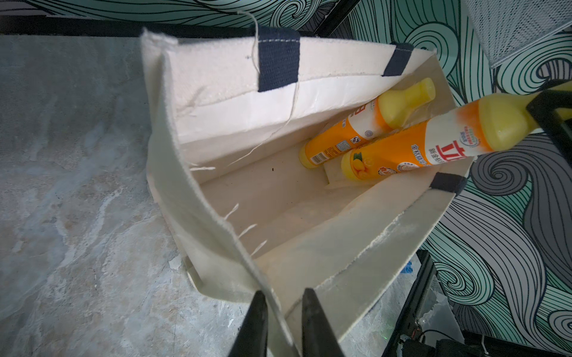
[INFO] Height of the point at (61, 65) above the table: 0.00 metres
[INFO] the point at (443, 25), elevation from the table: 0.23 metres
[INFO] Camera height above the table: 0.32 metres
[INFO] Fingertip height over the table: 0.23 metres
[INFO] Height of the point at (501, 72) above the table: 0.28 metres
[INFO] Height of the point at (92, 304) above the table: 0.00 metres
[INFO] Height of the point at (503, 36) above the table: 0.30 metres
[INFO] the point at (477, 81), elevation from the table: 0.24 metres
